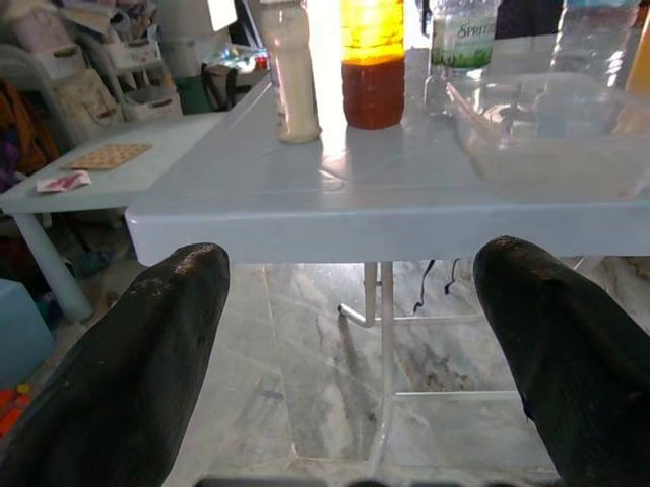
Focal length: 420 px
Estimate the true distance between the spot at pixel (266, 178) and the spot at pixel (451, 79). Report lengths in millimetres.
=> 221 mm
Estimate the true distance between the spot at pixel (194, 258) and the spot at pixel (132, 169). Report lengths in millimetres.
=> 1255 mm
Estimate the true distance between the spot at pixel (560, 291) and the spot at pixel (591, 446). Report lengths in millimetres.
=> 24 mm
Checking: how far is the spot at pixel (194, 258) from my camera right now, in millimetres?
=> 86 mm
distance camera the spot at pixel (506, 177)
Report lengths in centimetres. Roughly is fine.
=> 31 cm
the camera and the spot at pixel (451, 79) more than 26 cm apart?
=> yes
